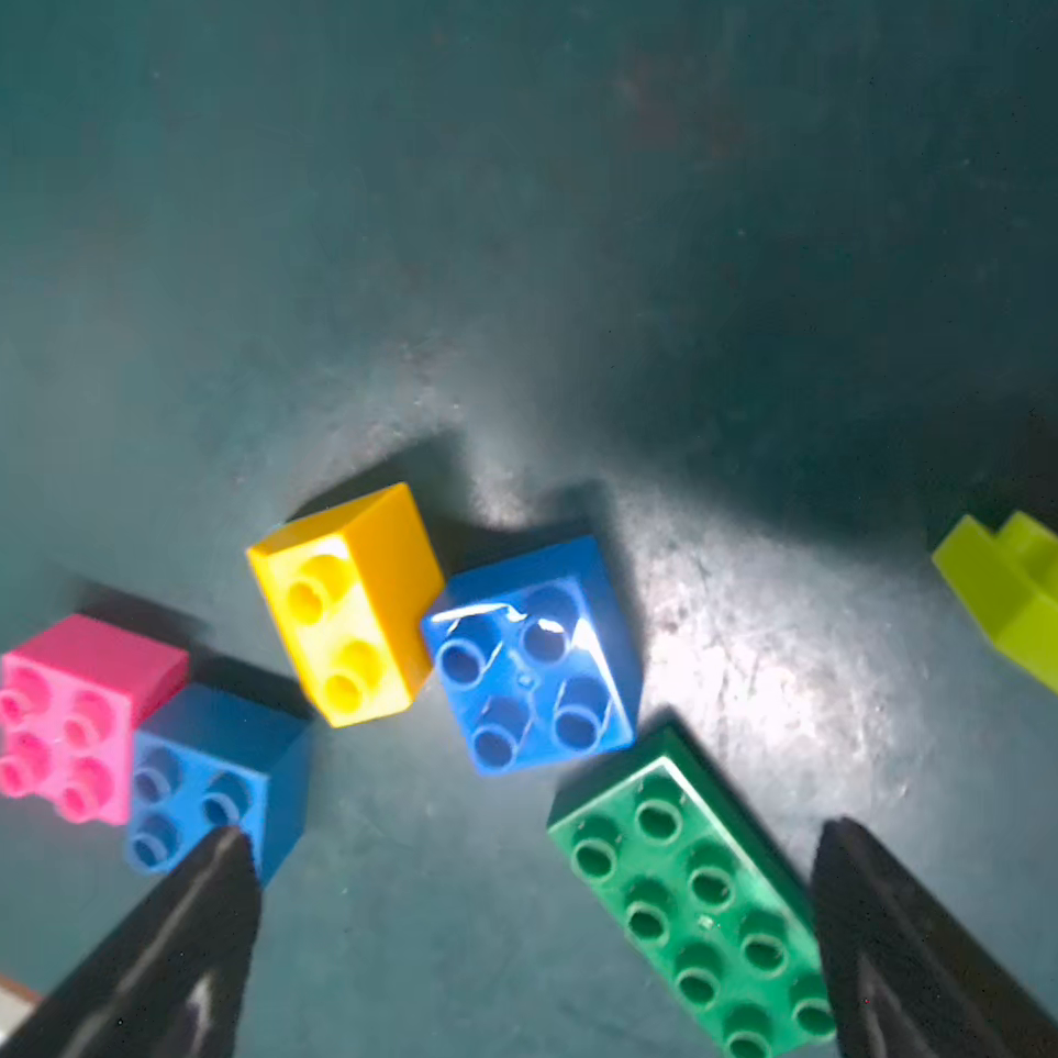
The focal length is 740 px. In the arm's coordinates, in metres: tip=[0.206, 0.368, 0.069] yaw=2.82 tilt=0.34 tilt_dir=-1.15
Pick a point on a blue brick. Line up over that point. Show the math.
Blue brick: at (526, 632)
Where the gripper would land: (566, 717)
Error right in the image ≈ -0.008 m
Error up in the image ≈ 0.014 m
Image right, in the arm's axes = (cos(yaw), sin(yaw)) = (cos(2.82), sin(2.82)) = (-0.949, 0.316)
Image up, in the arm's axes = (-sin(yaw), cos(yaw)) = (-0.316, -0.949)
Move = error right × image right + error up × image up = -0.008 × (-0.949, 0.316) + 0.014 × (-0.316, -0.949) = (0.003, -0.016) m
Target = tip + move = (0.206, 0.368) + (0.003, -0.016) = (0.209, 0.352) m
Distance to move = √(0.003² + (-0.016)²) = 0.016 m
Lined up to begin with (within 0.02 m)? 0.016 < 0.02, so yes
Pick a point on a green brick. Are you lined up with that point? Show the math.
Green brick: at (694, 883)
Where the gripper would land: (566, 717)
Error right in the image ≈ 0.024 m
Error up in the image ≈ -0.037 m
Image right, in the arm's axes = (cos(yaw), sin(yaw)) = (cos(2.82), sin(2.82)) = (-0.949, 0.316)
Image up, in the arm's axes = (-sin(yaw), cos(yaw)) = (-0.316, -0.949)
Move = error right × image right + error up × image up = 0.024 × (-0.949, 0.316) + (-0.037) × (-0.316, -0.949) = (-0.011, 0.043) m
Target = tip + move = (0.206, 0.368) + (-0.011, 0.043) = (0.195, 0.411) m
Distance to move = √((-0.011)² + 0.043²) = 0.044 m
Lined up (within 0.02 m)? 0.044 ≥ 0.02, so no
